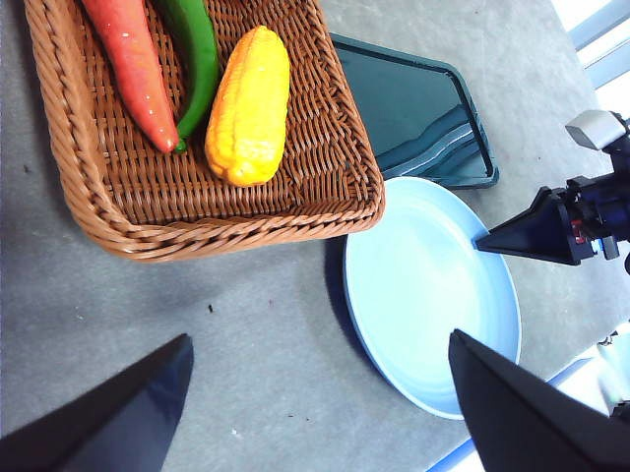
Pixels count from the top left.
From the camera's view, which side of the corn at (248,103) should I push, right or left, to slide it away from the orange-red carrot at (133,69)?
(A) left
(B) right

(A)

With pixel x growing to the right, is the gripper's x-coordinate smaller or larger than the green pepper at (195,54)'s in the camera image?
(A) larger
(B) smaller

(A)

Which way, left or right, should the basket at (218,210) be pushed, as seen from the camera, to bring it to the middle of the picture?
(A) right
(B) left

(A)

